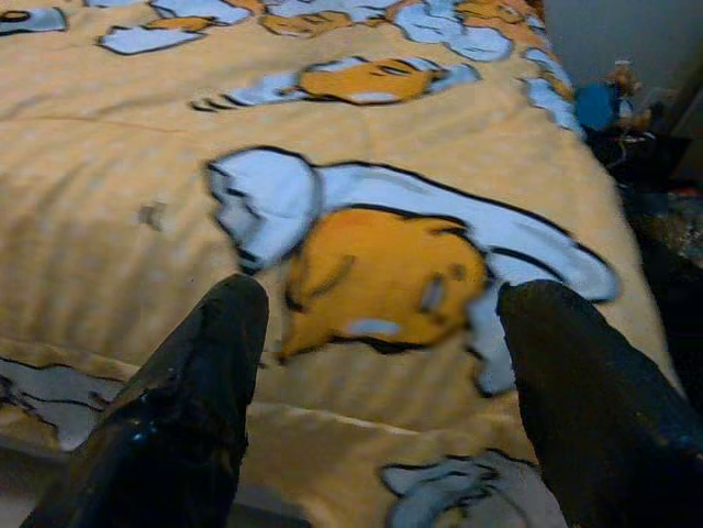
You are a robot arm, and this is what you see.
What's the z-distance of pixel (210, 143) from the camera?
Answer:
Roughly 35.9 centimetres.
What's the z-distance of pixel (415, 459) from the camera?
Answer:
Roughly 34.2 centimetres.
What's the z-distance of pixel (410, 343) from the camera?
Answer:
Roughly 29.9 centimetres.
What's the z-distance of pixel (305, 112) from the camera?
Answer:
Roughly 39.0 centimetres.
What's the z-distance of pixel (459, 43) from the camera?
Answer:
Roughly 53.9 centimetres.
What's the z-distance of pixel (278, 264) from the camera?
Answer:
Roughly 30.7 centimetres.
